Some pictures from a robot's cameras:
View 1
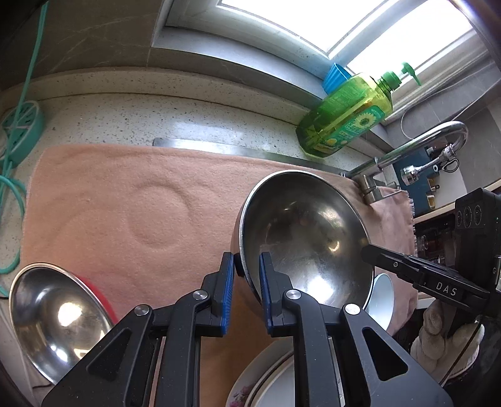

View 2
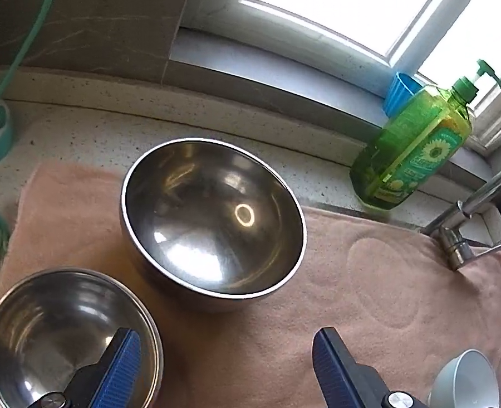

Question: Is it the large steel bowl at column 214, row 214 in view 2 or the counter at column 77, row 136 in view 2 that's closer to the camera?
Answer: the large steel bowl

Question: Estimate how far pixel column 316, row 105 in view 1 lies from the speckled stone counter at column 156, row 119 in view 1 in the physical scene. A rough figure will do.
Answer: approx. 31 centimetres

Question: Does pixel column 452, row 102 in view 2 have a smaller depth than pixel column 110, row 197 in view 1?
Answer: no

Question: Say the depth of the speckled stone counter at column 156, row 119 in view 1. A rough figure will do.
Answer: approx. 24 centimetres

